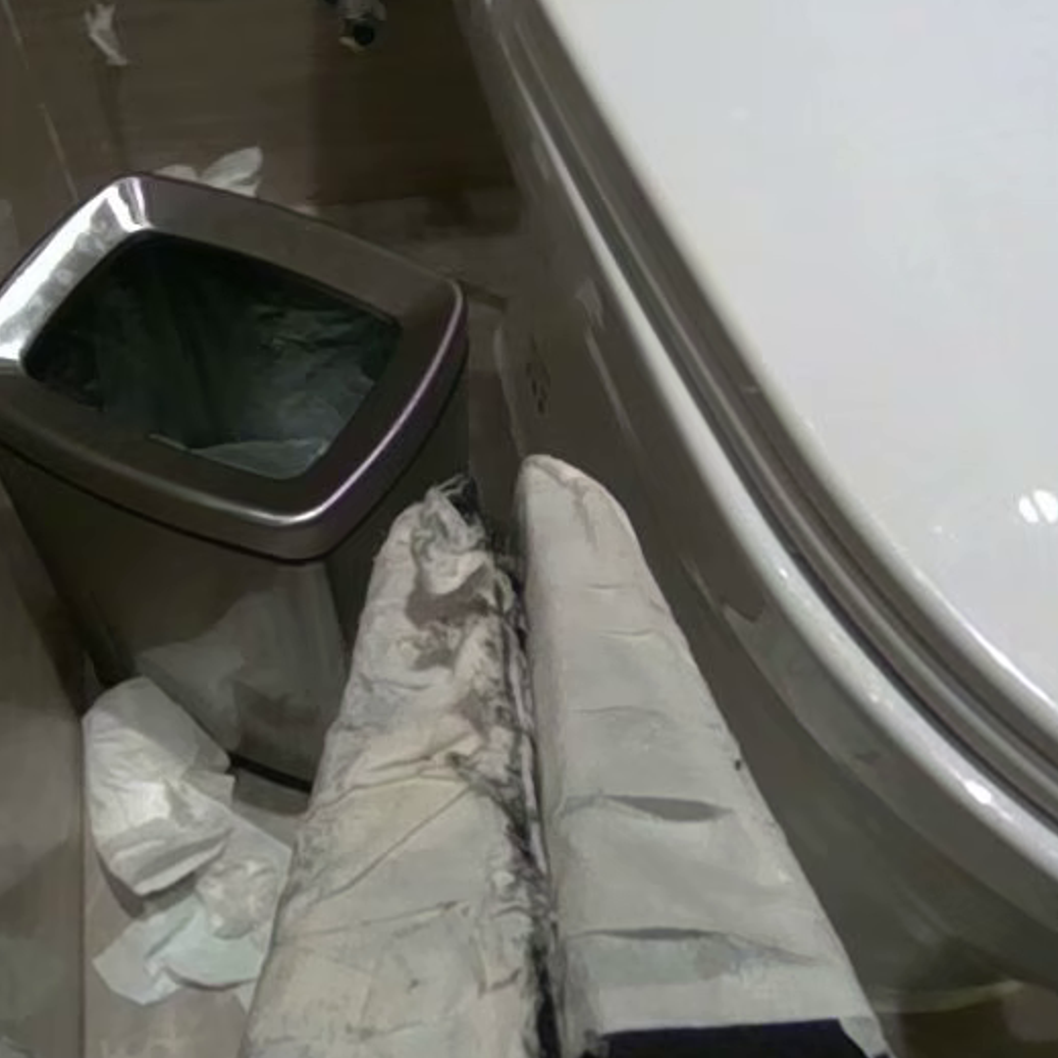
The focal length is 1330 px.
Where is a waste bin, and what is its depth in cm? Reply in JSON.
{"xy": [213, 353], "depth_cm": 76.8}
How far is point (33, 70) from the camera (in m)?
1.059
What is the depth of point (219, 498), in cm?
61.5
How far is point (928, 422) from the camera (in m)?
0.403
